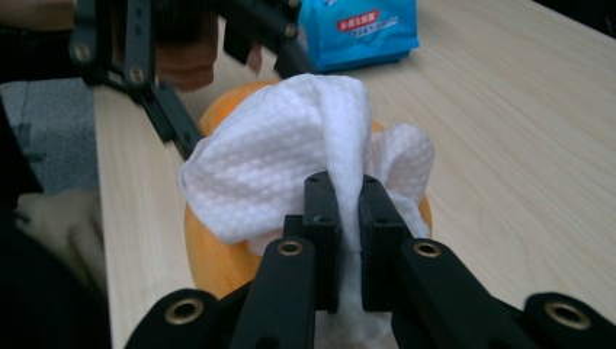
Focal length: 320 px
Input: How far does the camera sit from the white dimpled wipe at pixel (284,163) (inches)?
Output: 4.1 in
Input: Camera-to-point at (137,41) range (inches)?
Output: 5.6 in
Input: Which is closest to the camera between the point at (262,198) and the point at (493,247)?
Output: the point at (262,198)
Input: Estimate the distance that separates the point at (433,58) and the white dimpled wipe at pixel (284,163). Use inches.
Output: 12.8 in
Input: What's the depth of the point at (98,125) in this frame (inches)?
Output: 11.0 in
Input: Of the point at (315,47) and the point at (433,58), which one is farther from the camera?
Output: the point at (433,58)
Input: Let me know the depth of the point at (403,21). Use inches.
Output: 12.6 in
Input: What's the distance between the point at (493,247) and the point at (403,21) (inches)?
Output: 9.2 in
